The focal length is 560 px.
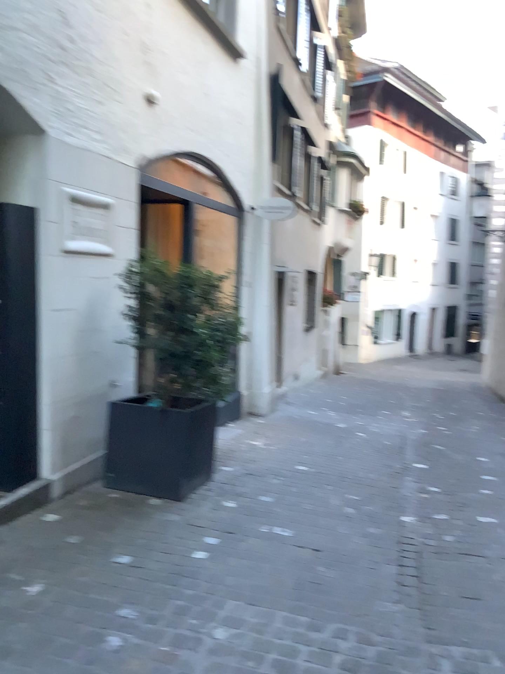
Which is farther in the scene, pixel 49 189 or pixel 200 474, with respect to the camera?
pixel 200 474

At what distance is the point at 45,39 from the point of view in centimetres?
330

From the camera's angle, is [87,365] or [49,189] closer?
[49,189]

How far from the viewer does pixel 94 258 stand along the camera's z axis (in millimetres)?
3857

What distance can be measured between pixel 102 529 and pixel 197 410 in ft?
3.44

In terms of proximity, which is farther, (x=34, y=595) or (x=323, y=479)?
(x=323, y=479)

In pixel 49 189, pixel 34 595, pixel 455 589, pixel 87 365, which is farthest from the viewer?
pixel 87 365

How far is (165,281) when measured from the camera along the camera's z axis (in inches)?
153

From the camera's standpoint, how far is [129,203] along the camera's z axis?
4.19 metres

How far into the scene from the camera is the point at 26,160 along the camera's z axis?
11.1 feet

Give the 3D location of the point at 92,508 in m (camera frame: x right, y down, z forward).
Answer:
(-0.99, 1.11, 3.48)

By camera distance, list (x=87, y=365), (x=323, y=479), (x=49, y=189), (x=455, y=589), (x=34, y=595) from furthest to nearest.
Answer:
(x=323, y=479), (x=87, y=365), (x=49, y=189), (x=455, y=589), (x=34, y=595)

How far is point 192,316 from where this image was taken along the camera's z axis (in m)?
3.90

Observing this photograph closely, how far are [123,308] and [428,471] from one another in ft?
9.94

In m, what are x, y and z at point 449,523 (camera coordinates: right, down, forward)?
(1.32, 1.30, 3.75)

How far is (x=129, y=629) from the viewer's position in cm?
223

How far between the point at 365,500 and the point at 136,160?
3026mm

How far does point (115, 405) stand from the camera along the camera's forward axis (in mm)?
3916

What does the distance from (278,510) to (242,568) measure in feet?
3.04

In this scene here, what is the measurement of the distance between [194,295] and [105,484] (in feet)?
4.74

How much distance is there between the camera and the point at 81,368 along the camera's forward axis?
3.93 meters

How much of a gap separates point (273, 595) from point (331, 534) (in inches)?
34.5

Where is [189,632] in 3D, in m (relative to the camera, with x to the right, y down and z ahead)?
(-0.25, 1.21, 2.25)
